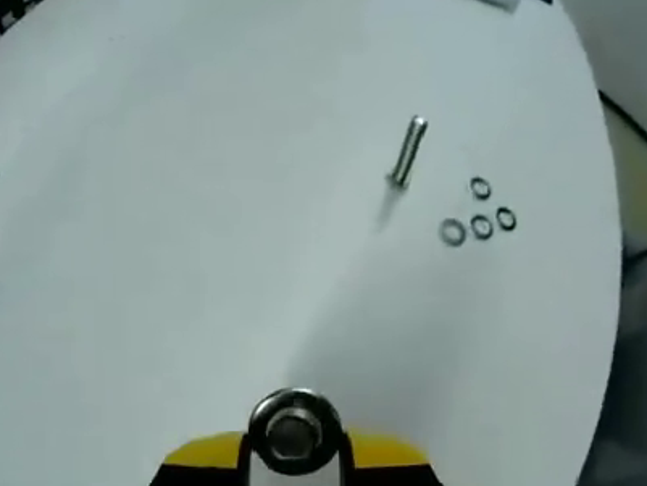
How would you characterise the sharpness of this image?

Soft and slightly blurry

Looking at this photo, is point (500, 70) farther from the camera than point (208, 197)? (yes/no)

Yes.

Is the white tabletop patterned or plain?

Plain, with no evident pattern

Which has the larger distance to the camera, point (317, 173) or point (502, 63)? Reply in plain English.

That's point (502, 63).

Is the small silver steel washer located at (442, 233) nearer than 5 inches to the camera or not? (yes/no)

No.

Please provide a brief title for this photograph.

Gripper Above Metal Hardware

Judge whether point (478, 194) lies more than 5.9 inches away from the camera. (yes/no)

Yes.

